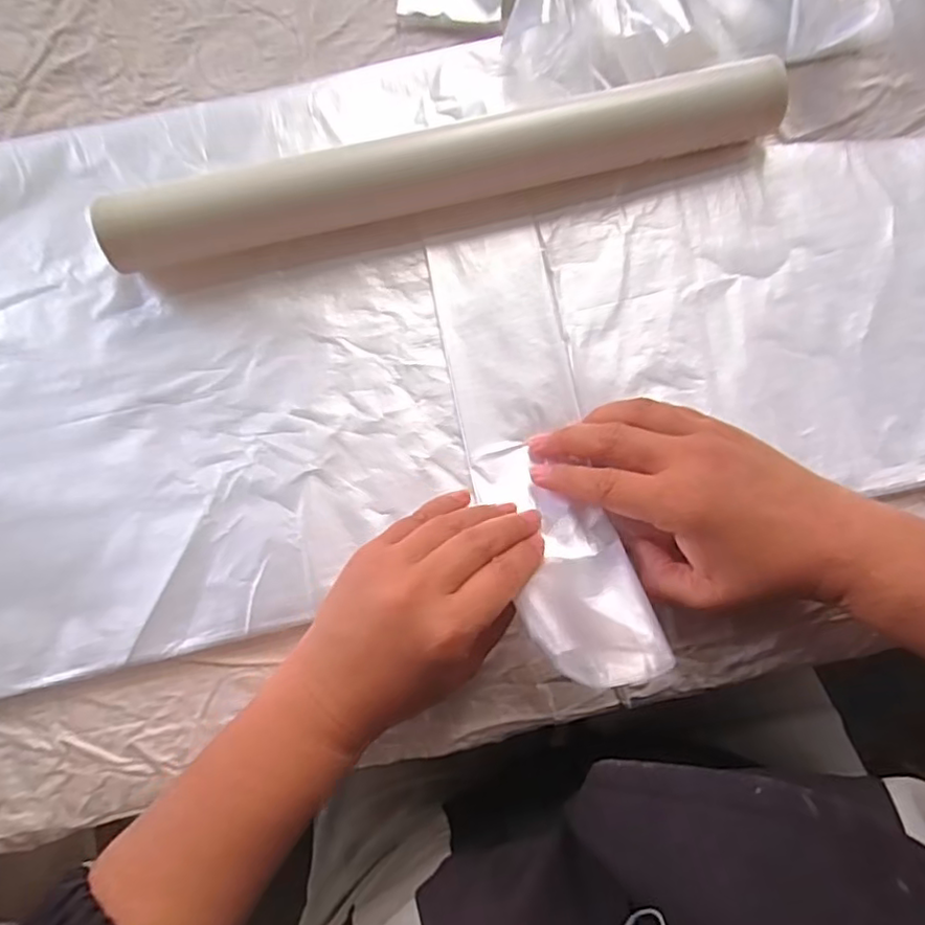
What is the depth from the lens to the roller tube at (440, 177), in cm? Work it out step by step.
Edges: (95, 239), (789, 89)
Actual span across the view: about 38.2 cm
Span in pixels = sqrt((789 - 95)^2 + (239 - 89)^2) = 710 px
Focal length: about 650 px
Depth = focal length * actual span / span in pixels = 650 * 38.2 / 710 = 35.0 cm
